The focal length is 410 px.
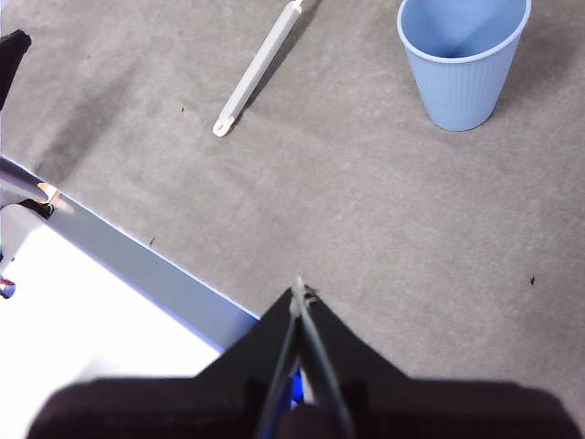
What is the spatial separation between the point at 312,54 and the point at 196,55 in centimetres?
15.1

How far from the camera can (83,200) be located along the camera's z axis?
1.591 feet

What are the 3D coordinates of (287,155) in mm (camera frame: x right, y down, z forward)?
(-12, -62, 410)

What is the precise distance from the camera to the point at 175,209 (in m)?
0.437

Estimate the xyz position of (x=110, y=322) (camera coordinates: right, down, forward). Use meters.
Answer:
(-0.192, 0.105, 0.419)

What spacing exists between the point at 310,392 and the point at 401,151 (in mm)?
299

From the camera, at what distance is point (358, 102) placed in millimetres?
402

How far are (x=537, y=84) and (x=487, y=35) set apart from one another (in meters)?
0.082

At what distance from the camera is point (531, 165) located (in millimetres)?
330

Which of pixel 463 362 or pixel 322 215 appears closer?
pixel 463 362

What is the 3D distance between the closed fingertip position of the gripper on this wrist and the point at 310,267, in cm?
23.4

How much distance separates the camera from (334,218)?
373mm

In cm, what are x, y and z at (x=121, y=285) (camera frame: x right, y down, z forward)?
(-18.6, 7.0, 43.0)

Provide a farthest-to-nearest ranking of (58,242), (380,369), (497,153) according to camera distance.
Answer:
(58,242) → (497,153) → (380,369)

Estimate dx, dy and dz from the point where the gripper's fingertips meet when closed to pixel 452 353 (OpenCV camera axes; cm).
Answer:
(11.4, 7.5, 17.4)

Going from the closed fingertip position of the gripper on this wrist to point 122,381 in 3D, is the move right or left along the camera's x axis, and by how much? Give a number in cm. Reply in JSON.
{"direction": "left", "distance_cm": 2.4}

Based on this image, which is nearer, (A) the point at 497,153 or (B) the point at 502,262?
(B) the point at 502,262

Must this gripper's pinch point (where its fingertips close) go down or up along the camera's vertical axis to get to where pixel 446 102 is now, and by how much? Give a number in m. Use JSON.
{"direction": "up", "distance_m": 0.110}

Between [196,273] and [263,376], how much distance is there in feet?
1.114

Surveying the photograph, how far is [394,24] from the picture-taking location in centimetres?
42.1

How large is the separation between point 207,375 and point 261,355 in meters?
0.016

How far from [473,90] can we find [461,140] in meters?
0.077

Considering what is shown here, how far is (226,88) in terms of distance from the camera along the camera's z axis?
0.466 meters

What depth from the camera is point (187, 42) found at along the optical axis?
510 mm

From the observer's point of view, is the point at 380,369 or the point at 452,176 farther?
the point at 452,176

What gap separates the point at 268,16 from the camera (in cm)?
47.9

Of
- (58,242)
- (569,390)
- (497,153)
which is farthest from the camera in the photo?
(58,242)
